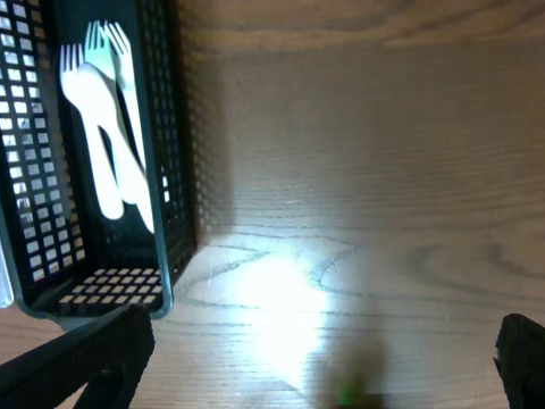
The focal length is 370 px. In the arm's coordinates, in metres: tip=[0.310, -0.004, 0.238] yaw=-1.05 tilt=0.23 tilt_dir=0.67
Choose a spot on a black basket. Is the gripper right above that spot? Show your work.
Black basket: at (89, 263)
Where the gripper would land: (332, 186)
Offset right in the picture ≈ -0.233 m
Offset up in the picture ≈ -0.074 m
Picture right, in the arm's axes = (cos(yaw), sin(yaw)) = (cos(-1.05), sin(-1.05)) = (0.498, -0.867)
Picture up, in the arm's axes = (-sin(yaw), cos(yaw)) = (0.867, 0.498)
Move = offset right × picture right + offset up × picture up = -0.233 × (0.498, -0.867) + (-0.074) × (0.867, 0.498) = (-0.180, 0.165) m
New position = tip + move = (0.310, -0.004) + (-0.180, 0.165) = (0.130, 0.161) m
Distance to move = √((-0.180)² + 0.165²) = 0.244 m
Lined up (within 0.02 m)? 0.244 ≥ 0.02, so no
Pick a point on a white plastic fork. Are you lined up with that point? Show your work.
White plastic fork: at (70, 51)
Where the gripper would land: (332, 186)
Offset right in the picture ≈ -0.228 m
Offset up in the picture ≈ 0.118 m
Picture right, in the arm's axes = (cos(yaw), sin(yaw)) = (cos(-1.05), sin(-1.05)) = (0.498, -0.867)
Picture up, in the arm's axes = (-sin(yaw), cos(yaw)) = (0.867, 0.498)
Move = offset right × picture right + offset up × picture up = -0.228 × (0.498, -0.867) + 0.118 × (0.867, 0.498) = (-0.011, 0.256) m
New position = tip + move = (0.310, -0.004) + (-0.011, 0.256) = (0.299, 0.252) m
Distance to move = √((-0.011)² + 0.256²) = 0.256 m
Lined up (within 0.02 m)? 0.256 ≥ 0.02, so no
